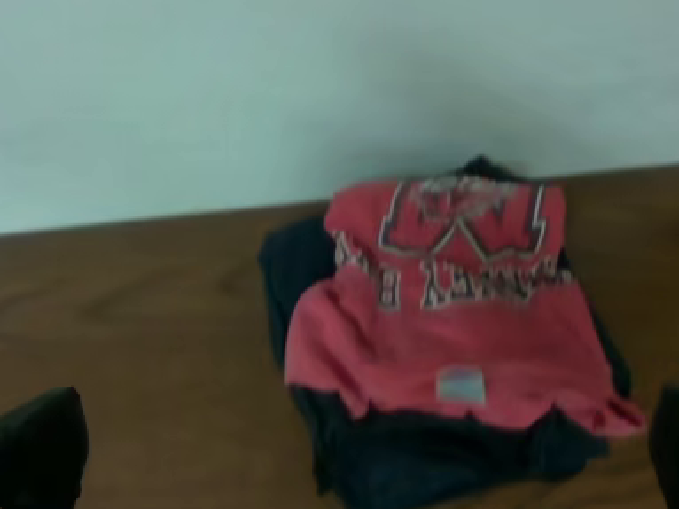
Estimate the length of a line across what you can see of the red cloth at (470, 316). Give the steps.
Real span ≈ 18.6 cm
Opposite edges: (463, 413), (482, 180)
Apparent span = √((482 − 463)² + (413 − 180)²) = 234 px
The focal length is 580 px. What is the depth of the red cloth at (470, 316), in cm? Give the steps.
Distance from the camera = focal length × real span / apparent span = 580 × 18.6 / 234 = 46.1 cm
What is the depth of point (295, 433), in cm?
50.4
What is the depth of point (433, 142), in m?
0.584
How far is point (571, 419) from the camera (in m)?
0.397
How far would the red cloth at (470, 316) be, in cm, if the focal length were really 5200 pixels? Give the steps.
Distance from the camera = focal length × real span / apparent span = 5200 × 18.6 / 234 = 413.3 cm
